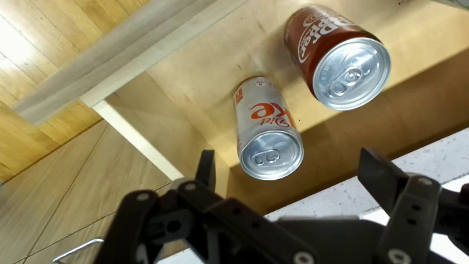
breadth of the silver Diet Coke can at (271, 151): 47 millimeters.
sensor-to-silver Diet Coke can at (271, 151) distance: 211 millimeters.
